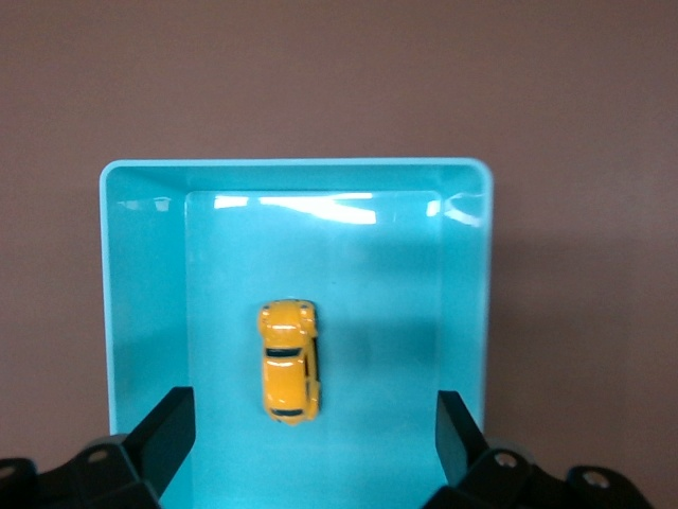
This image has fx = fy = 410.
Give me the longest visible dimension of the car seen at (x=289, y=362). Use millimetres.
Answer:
102 millimetres
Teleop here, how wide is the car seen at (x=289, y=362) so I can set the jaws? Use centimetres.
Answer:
4 centimetres
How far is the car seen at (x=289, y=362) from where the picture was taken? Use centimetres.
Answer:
33 centimetres
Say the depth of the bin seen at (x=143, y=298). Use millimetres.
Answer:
312 millimetres
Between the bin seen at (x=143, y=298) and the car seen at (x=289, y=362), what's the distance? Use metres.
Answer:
0.12 metres
